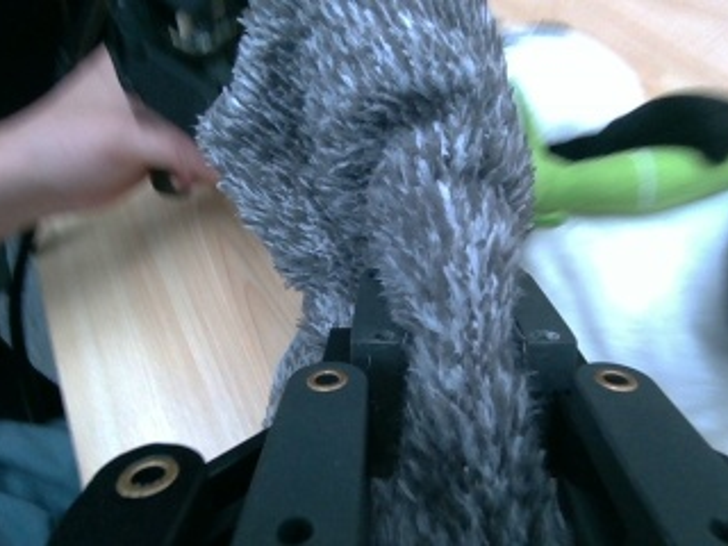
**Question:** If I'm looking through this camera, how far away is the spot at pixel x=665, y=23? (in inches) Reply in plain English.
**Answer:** Looking through the camera, the spot at pixel x=665, y=23 is about 12.2 inches away.

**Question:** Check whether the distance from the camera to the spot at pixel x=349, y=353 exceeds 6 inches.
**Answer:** Nope

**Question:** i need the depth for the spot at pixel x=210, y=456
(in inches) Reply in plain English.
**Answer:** Looking through the camera, the spot at pixel x=210, y=456 is about 10.3 inches away.

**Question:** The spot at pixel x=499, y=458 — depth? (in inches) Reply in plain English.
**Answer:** The distance from the camera to the spot at pixel x=499, y=458 is 2.7 inches.

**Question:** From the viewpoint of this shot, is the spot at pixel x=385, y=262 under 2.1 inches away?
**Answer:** Nope

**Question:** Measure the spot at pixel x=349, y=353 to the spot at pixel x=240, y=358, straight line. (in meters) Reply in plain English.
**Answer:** The distance separating the spot at pixel x=349, y=353 and the spot at pixel x=240, y=358 is roughly 0.212 meters.

